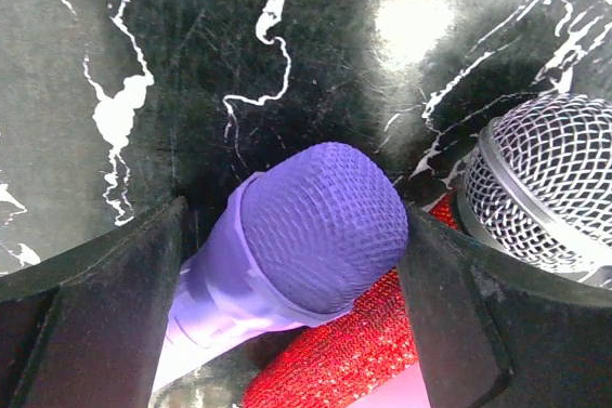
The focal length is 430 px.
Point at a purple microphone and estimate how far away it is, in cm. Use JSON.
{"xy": [323, 223], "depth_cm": 11.0}
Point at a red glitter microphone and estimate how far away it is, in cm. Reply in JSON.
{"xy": [334, 364], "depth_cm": 17.3}
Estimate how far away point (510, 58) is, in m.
0.125
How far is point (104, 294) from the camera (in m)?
0.084
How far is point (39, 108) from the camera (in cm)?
11.8
